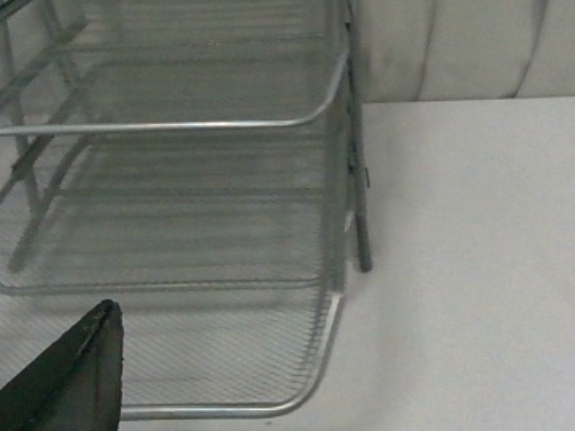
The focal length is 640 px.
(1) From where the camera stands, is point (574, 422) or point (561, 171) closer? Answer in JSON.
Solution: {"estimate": "point (574, 422)"}
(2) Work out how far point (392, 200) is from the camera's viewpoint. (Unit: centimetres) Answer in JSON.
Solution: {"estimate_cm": 58.7}
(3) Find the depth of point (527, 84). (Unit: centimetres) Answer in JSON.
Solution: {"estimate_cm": 72.3}
